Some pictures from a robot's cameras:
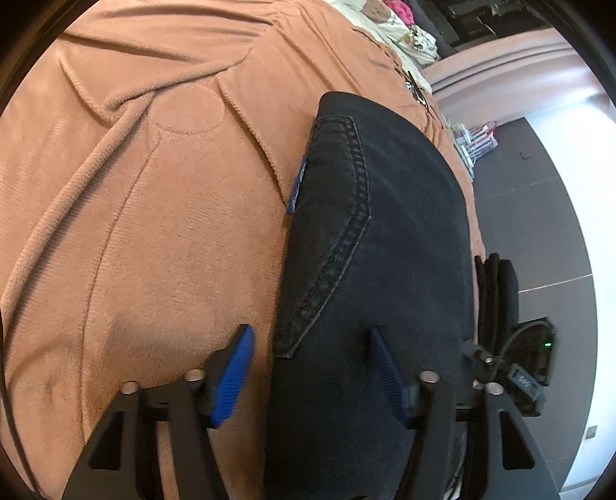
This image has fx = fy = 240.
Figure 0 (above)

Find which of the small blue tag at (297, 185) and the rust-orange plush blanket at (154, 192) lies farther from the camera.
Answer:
The small blue tag
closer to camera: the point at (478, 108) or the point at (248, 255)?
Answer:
The point at (248, 255)
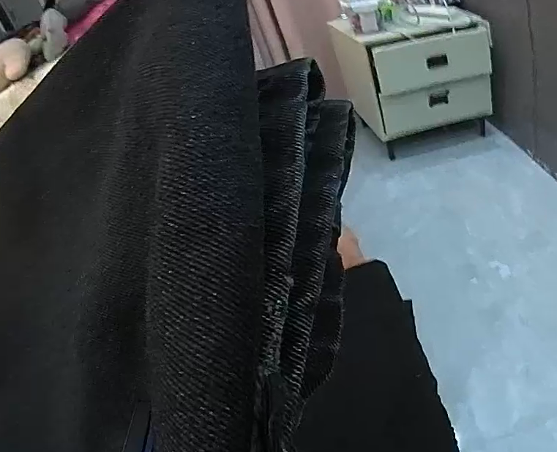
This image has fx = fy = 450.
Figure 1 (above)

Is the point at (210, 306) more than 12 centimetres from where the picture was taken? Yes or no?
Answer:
No
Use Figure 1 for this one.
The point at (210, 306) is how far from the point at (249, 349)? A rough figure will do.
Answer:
1 centimetre
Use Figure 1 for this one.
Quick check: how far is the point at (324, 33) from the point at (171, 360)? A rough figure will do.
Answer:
157 centimetres
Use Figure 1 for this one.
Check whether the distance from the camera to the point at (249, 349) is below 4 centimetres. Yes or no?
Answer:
No
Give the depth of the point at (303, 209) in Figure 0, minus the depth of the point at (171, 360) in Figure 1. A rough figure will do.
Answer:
5 centimetres
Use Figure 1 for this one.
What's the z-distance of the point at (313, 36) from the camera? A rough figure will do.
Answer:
148 centimetres
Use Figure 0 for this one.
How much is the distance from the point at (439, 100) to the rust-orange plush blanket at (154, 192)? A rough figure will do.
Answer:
173 centimetres
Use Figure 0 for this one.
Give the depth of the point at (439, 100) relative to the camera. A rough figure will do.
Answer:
109 centimetres
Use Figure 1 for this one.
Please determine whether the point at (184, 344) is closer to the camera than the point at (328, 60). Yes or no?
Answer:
Yes
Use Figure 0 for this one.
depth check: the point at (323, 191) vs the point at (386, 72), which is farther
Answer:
The point at (386, 72)
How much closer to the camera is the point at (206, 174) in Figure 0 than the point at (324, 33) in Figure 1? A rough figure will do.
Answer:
137 centimetres
